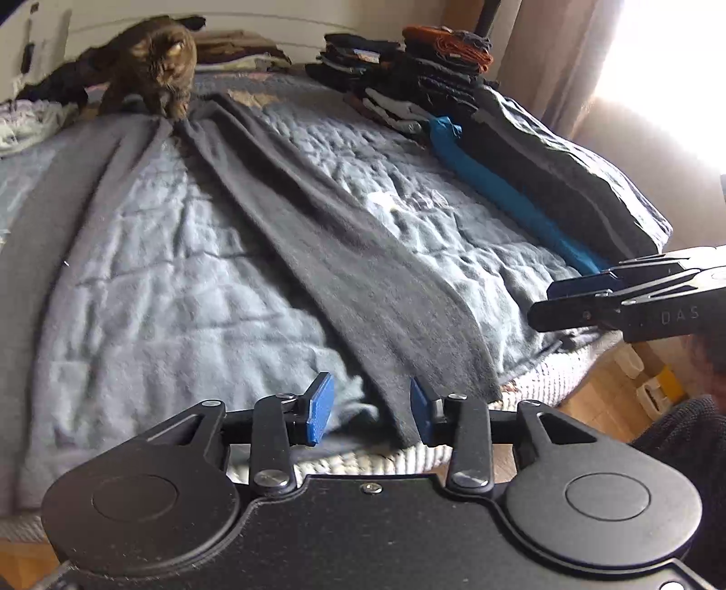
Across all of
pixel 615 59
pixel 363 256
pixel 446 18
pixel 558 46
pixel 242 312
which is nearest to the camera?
pixel 242 312

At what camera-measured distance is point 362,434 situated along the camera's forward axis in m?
0.21

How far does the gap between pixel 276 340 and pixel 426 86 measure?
0.71 m

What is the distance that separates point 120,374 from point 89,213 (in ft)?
0.65

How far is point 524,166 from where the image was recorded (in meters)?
0.53

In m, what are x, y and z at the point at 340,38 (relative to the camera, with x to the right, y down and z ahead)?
(-0.132, -1.087, 1.105)

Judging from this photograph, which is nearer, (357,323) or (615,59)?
(357,323)

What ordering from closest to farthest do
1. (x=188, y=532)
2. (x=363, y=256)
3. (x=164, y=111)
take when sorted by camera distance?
(x=188, y=532) → (x=363, y=256) → (x=164, y=111)

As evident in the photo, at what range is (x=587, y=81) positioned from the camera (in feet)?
3.29

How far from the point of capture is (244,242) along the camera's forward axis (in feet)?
0.99

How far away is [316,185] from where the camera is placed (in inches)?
16.57

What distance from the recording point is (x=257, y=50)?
1.20m

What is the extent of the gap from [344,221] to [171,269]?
0.601 feet

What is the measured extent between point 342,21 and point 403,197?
70.15 inches

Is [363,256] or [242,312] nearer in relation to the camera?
[242,312]

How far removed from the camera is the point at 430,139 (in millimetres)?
697

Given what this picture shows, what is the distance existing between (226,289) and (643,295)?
0.923 feet

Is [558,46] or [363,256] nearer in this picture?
[363,256]

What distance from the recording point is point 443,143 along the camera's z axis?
2.116 ft

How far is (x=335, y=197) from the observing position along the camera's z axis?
402 mm

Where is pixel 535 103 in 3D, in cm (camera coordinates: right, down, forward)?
(75.0, -89.8, 124.0)

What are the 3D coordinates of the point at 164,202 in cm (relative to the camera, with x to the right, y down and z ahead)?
(-23.4, -11.0, 32.2)

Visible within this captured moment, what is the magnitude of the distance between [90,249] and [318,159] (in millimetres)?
379
